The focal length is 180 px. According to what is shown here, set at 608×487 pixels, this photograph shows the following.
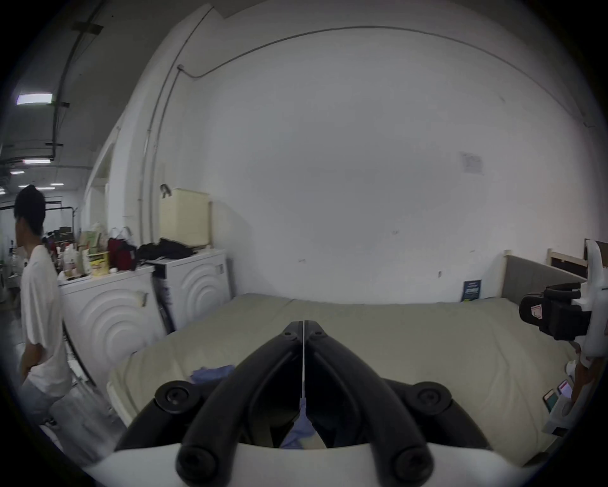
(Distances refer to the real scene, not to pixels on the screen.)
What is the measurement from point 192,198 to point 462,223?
2.014 metres

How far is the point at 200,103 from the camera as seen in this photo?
1.469m

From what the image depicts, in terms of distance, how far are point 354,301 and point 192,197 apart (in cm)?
145.8

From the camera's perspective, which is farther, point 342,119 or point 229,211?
point 229,211

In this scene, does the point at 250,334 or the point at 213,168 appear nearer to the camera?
the point at 250,334

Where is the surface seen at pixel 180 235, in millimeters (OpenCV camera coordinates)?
(-916, -65, 1124)

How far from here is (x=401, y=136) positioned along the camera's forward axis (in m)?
0.989

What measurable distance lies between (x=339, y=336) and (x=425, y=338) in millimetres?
401

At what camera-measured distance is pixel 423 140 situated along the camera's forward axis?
942 millimetres

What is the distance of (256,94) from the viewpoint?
49.93 inches

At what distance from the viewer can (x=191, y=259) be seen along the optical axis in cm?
99.5

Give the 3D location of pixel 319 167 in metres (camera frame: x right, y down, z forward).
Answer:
(0.103, -0.536, 1.183)

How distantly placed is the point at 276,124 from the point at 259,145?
0.738ft

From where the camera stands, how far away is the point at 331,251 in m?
1.210

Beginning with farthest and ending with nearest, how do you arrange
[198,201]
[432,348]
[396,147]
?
[198,201]
[396,147]
[432,348]

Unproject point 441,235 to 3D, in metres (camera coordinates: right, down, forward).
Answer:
(0.914, -0.059, 0.976)

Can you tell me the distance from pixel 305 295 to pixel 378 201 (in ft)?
2.728

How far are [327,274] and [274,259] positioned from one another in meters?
0.415

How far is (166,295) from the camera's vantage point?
0.817 m

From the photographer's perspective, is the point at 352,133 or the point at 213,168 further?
the point at 213,168

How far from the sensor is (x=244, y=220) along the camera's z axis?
1.402m

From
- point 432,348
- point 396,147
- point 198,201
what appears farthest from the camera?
point 198,201

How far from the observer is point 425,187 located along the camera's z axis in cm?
98.3
